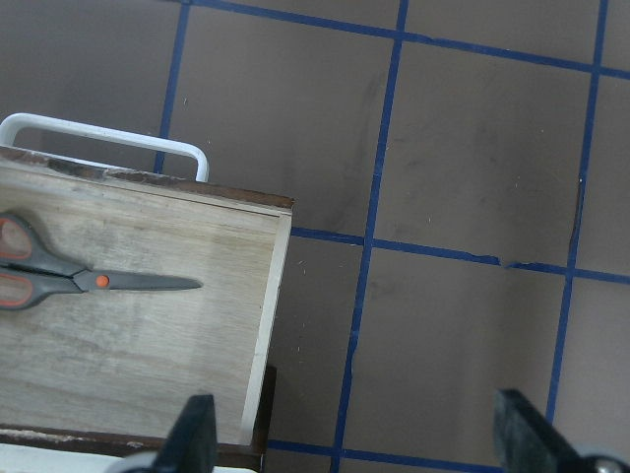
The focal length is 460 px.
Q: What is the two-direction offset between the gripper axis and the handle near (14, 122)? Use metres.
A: Go 0.252 metres to the left and 0.127 metres up.
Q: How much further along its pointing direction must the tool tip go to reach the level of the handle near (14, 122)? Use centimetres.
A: 20.9 centimetres in the pointing direction.
